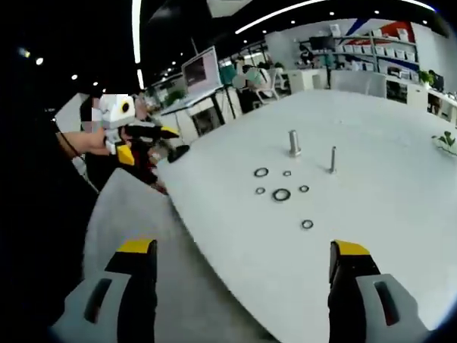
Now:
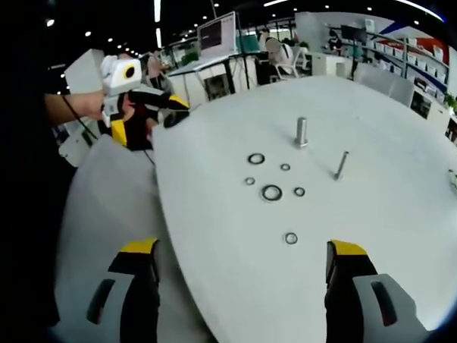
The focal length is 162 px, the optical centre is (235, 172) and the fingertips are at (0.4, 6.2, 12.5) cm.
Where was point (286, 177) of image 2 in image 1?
[290, 181]
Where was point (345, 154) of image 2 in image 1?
[334, 149]
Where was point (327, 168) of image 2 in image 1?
[322, 167]
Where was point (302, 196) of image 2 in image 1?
[307, 192]
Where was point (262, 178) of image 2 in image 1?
[270, 186]
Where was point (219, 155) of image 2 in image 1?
[226, 176]
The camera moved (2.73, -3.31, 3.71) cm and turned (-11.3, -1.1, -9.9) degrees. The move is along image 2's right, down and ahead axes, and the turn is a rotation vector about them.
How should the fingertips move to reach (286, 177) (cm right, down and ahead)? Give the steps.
Same point in image 1: (290, 181)
Lens distortion: small
Without the rotation = (290, 181) rotated by (11.3, 1.1, 9.9) degrees = (294, 159)
Shift in y = 159 − 177 = -18 px
Pixels from centre = 159 − 172 = -13 px
Depth = (focal length × move down − pixels from centre × move ahead) / shift = (162 × (-3.31) − (-13) × 3.71) / (-18) = (-536.22 − (-48.23)) / (-18) = -487.99 / (-18) = 27.1 cm
Right of the camera ≈ 8.9 cm
Down from the camera ≈ 0.9 cm
Offset = (right, down, depth) − fingertips = (8.9, 0.9, 27.1) − (0.4, 6.2, 12.5) = (8.5, -5.3, 14.6) cm
Would the fingertips close on that exact spot? no
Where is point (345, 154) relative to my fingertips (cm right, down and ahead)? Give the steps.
Same point in image 1: (334, 149)
Lens distortion: too large to triangulate
Depth ≈ 20.2 cm
Right of the camera ≈ 16.6 cm
Down from the camera ≈ -2.8 cm
Offset = (right, down, depth) − fingertips = (16.6, -2.8, 20.2) − (0.4, 6.2, 12.5) = (16.2, -9.0, 7.7) cm
Would the fingertips close on that exact spot? no
